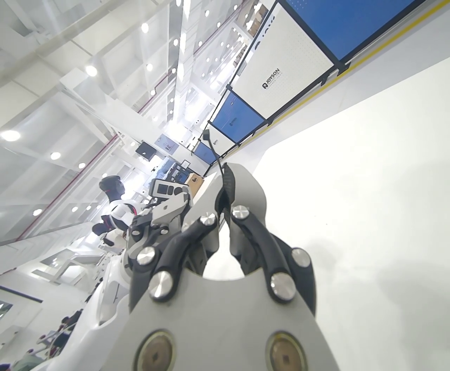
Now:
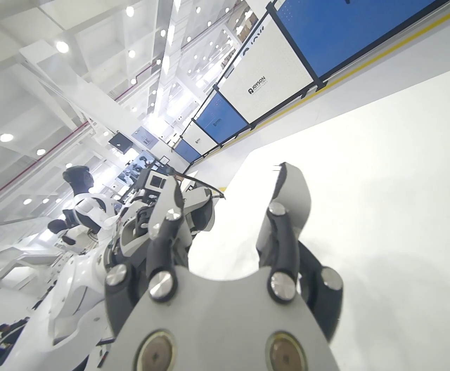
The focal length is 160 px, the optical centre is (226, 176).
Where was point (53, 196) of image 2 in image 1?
[94, 203]
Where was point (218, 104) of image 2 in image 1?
[233, 103]
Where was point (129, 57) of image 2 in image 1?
[147, 70]
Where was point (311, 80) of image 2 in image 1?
[331, 64]
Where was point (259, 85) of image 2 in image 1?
[273, 78]
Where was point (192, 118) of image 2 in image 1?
[209, 121]
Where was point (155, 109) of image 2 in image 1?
[174, 115]
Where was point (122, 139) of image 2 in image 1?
[147, 148]
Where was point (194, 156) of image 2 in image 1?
[213, 158]
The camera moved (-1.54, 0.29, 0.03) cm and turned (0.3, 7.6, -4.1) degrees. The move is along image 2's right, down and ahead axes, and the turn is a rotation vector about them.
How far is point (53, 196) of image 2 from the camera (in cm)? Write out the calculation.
Match in image 1: (94, 203)
Lens distortion: too large to triangulate
Estimated depth ≈ 522.1 cm
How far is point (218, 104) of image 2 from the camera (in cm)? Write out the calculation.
Match in image 1: (233, 103)
Lens distortion: small
Without the rotation = (233, 103) rotated by (-0.3, -7.6, 4.1) degrees = (217, 104)
Parallax in x = 217 - 218 = -1 px, too small to triangulate
Estimated depth ≈ 317.0 cm
